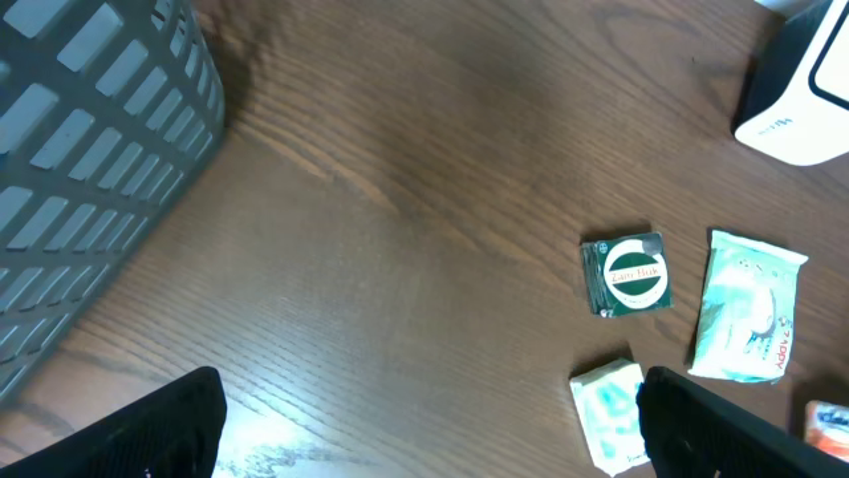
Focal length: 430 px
Query: what's the in-plane offset to the grey slatted basket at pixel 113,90 from the tool tip's line
[centimetres] No need to be exact. Reply in plain English.
Result: Translate 13 centimetres left and 5 centimetres up.
Query: Would a 27 centimetres advance of the TCP along its approach vector fall short of the grey slatted basket? Yes or no?
Result: no
Query: how far are the fingertips from the packet at pixel 744,340? [centimetres] No need to be exact. Reply in plain English.
Result: 37 centimetres in a straight line.
